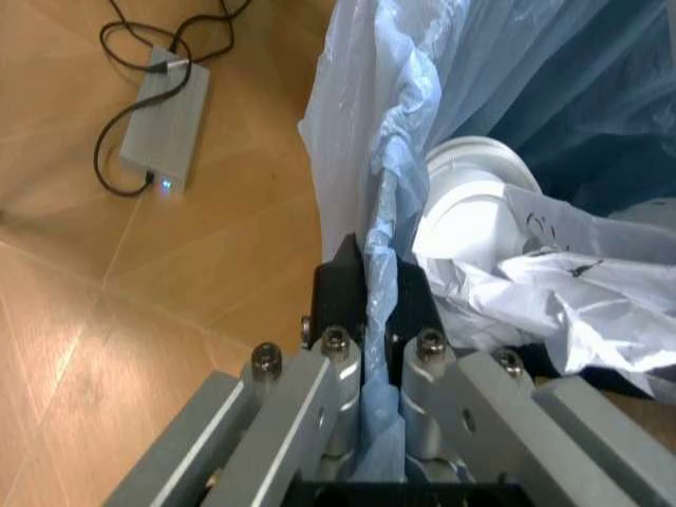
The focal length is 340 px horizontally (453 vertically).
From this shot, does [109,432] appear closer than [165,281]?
Yes

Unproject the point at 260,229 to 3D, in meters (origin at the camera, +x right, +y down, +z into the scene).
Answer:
(-0.178, -0.046, 0.817)

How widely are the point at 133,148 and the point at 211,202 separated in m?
0.173

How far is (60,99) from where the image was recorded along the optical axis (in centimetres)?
69.7

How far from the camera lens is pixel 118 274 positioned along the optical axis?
667mm

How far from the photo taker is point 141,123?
2.362ft

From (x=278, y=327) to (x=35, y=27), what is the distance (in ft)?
2.286

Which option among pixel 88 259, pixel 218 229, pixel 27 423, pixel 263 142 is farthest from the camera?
pixel 263 142

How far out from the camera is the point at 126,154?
2.276ft

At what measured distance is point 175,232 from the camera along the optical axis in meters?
0.732

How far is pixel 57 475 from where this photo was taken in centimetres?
55.2

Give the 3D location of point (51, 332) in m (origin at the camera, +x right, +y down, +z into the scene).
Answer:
(-0.501, 0.101, 0.599)

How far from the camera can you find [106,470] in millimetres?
582

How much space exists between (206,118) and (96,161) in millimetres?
245

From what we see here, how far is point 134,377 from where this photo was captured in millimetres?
635

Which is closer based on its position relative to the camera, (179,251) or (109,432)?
(109,432)

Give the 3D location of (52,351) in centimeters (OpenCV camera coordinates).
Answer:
(-49.4, 12.5, 59.3)

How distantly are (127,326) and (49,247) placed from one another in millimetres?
175

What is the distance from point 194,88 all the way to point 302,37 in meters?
0.389

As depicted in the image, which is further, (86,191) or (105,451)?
(86,191)

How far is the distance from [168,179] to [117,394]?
33.5cm

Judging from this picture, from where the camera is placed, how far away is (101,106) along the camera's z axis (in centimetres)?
72.8

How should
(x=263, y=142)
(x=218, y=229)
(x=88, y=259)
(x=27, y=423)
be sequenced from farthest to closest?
(x=263, y=142) > (x=218, y=229) > (x=88, y=259) > (x=27, y=423)
